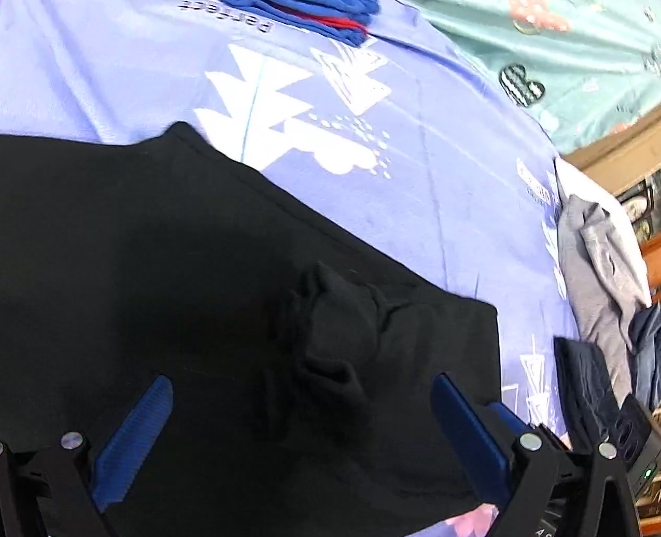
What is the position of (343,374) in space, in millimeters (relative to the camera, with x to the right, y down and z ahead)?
(7, 52, 151)

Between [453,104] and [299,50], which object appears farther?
[453,104]

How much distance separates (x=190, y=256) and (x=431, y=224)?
0.228m

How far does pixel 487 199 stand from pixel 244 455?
0.408 metres

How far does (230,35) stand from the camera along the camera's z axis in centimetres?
24.1

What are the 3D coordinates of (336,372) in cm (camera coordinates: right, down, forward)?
(0.4, 5.1, 15.1)

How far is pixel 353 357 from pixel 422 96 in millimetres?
365

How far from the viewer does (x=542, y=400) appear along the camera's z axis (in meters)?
0.331

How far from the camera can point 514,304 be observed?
0.352 meters

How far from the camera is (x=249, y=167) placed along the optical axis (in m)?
0.198

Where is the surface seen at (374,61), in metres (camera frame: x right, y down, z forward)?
(0.060, -0.259, 0.338)

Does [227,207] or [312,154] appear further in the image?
[312,154]

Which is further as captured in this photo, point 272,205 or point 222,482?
point 272,205

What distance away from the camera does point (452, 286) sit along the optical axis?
0.288 meters

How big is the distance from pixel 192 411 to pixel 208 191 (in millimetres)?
125

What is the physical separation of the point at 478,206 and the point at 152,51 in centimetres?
39.5

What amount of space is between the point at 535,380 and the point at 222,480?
38.7cm

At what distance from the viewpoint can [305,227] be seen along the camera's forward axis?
0.689 feet

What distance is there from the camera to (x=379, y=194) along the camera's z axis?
0.276 meters

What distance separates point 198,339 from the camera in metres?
0.149

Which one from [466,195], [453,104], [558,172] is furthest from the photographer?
[558,172]

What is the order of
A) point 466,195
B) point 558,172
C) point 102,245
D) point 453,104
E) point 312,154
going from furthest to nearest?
point 558,172
point 453,104
point 466,195
point 312,154
point 102,245

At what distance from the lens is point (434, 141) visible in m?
0.359
